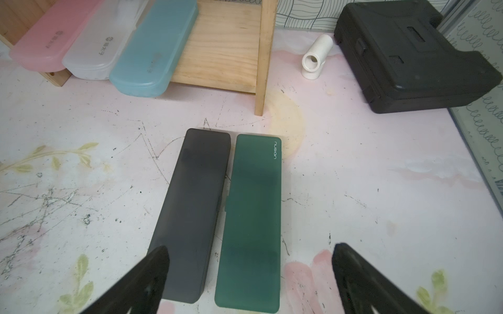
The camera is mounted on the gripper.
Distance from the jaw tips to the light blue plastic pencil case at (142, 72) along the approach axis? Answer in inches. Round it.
8 inches
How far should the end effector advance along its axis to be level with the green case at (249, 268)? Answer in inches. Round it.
2 inches
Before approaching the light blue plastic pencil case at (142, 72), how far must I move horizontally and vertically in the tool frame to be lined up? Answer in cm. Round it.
Left: 15 centimeters / up: 7 centimeters
